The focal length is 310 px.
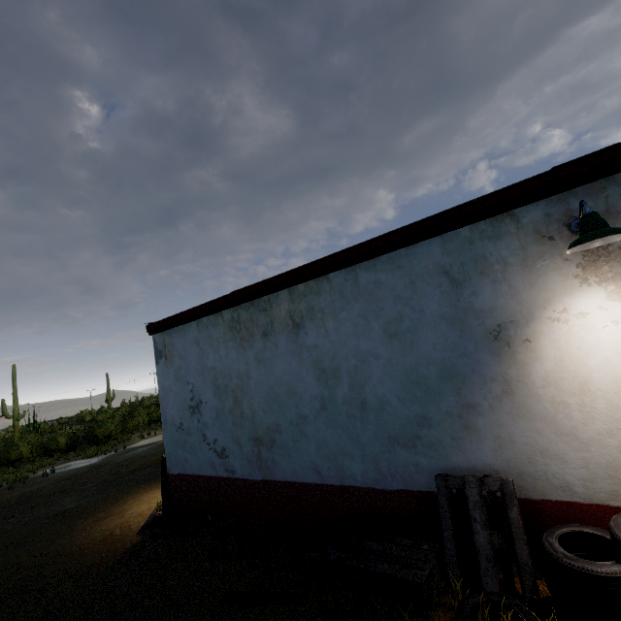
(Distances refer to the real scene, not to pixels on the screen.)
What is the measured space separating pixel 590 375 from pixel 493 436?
3.84ft

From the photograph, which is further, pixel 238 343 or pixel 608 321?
pixel 238 343

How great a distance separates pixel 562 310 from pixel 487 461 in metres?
1.89

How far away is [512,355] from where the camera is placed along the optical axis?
11.6ft

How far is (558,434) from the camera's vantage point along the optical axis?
3.29 m

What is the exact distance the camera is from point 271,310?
18.0ft

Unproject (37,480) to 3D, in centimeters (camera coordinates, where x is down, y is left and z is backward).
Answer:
(842, 1351, -1536)

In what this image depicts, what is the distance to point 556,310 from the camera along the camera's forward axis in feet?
10.9

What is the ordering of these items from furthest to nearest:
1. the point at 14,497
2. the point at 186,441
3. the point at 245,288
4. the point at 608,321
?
the point at 14,497 → the point at 186,441 → the point at 245,288 → the point at 608,321

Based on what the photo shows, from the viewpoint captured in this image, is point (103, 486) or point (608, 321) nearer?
point (608, 321)

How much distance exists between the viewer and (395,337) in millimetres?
4266

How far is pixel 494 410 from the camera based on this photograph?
11.8ft

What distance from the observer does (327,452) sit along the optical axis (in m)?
4.80

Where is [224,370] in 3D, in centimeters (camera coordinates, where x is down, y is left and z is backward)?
(117, 169, -610)

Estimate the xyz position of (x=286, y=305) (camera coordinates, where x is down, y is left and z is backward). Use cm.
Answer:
(-9, 41, -530)

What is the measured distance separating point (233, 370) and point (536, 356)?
4.76 metres

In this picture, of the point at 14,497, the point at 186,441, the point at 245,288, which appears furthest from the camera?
the point at 14,497

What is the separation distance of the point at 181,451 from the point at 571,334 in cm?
714

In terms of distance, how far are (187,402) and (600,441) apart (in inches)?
262

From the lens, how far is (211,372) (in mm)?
6316

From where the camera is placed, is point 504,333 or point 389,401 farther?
point 389,401

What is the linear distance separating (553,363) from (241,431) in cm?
493

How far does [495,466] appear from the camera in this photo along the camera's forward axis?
3592 mm
